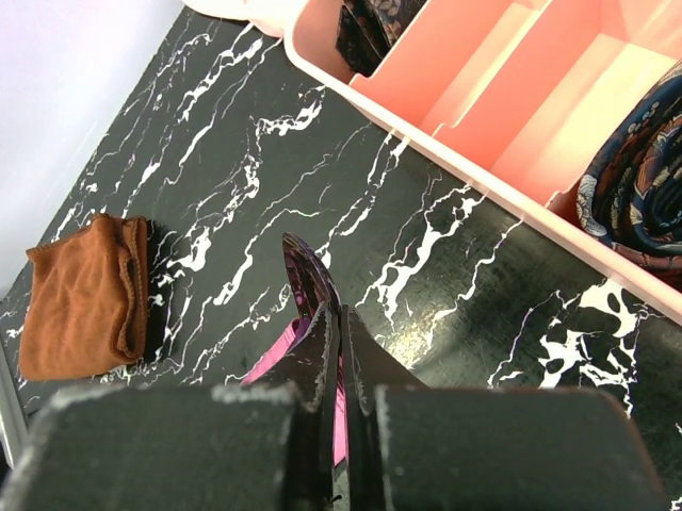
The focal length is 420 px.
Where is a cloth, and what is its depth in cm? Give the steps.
Pixel: (86, 319)
Edges: (83, 228), (83, 376)
Apparent size = 376 − 228 = 148 px
Physical size ≈ 14.3 cm
Distance = focal length × physical size ÷ apparent size = 420 × 14.3 ÷ 148 = 40.6 cm
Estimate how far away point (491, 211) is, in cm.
24.7
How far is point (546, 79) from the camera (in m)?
0.226
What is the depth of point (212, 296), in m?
0.347
